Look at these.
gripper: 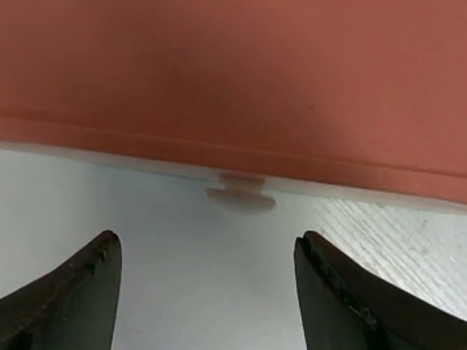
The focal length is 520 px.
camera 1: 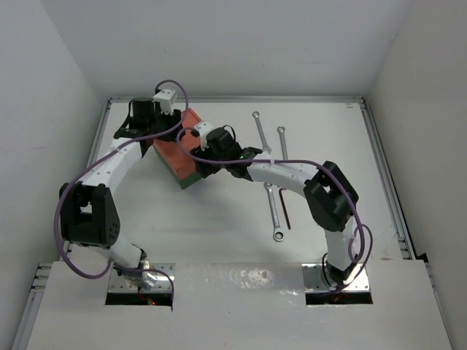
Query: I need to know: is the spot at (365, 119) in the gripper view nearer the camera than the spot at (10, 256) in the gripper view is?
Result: Yep
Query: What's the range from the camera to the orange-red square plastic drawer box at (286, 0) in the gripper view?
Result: About 0.127 metres
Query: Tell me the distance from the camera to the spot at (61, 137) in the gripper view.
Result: About 0.128 metres
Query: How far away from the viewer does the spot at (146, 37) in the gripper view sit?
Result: About 0.128 metres
